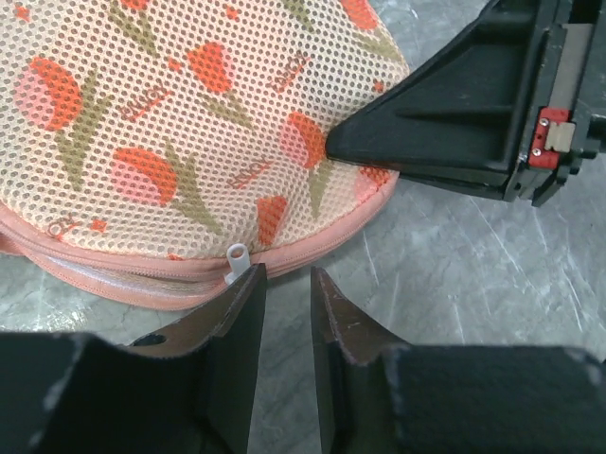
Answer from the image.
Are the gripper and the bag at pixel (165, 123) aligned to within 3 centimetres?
no
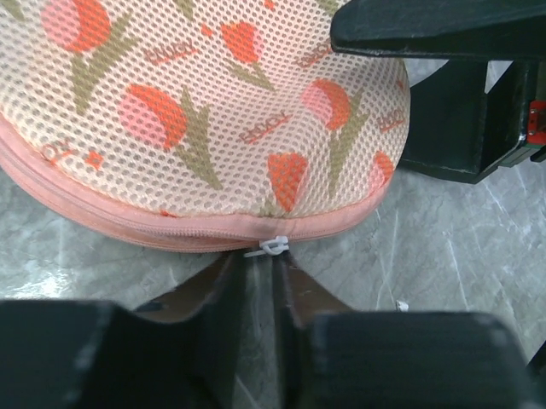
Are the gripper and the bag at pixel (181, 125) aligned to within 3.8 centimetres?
no
